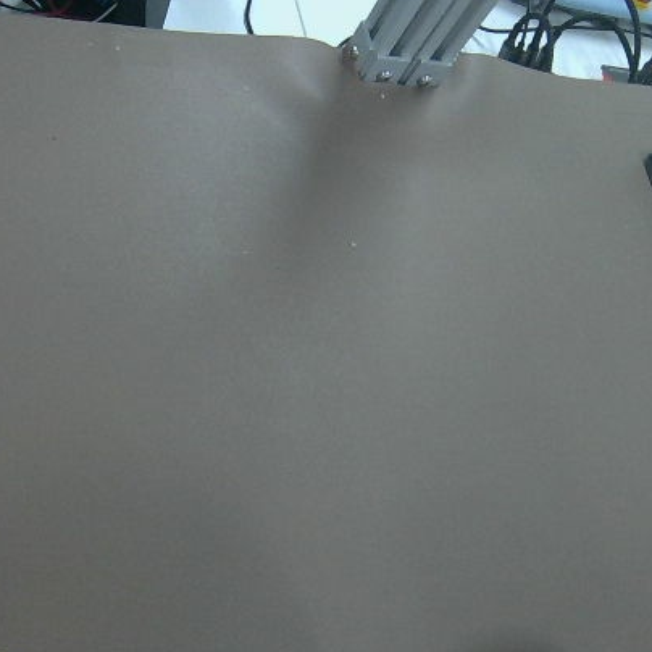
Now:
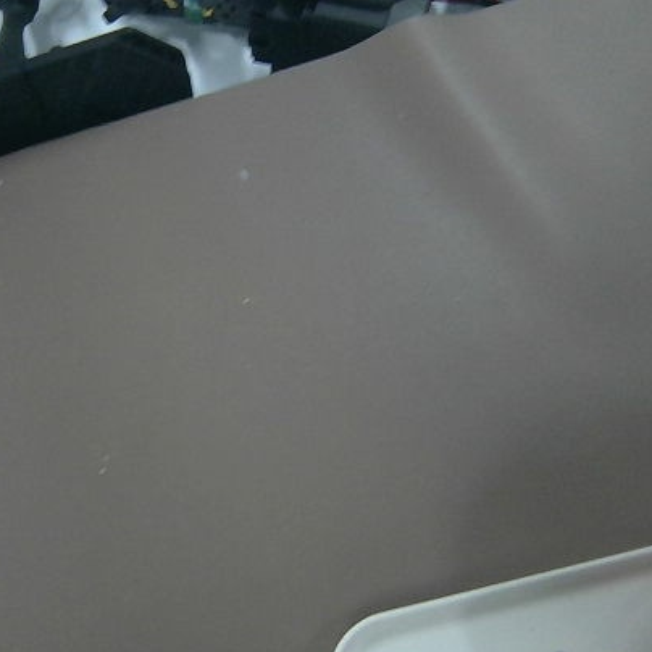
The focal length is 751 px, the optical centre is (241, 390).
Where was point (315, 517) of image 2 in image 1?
out of view
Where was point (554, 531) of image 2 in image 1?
out of view
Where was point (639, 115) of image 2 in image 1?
[44, 206]
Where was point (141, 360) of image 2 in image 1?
out of view
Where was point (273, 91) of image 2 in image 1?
out of view
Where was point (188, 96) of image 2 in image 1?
out of view
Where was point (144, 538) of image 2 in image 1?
out of view
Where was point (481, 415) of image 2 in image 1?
out of view
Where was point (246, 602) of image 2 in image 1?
out of view
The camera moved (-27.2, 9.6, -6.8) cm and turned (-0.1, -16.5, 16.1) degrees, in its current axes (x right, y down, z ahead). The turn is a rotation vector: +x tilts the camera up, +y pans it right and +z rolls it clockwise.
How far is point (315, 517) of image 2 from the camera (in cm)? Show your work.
Match in image 1: out of view, so can't triangulate
Estimated depth ≈ 39.7 cm
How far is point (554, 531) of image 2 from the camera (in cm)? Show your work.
Match in image 1: out of view, so can't triangulate
Estimated depth ≈ 38.8 cm
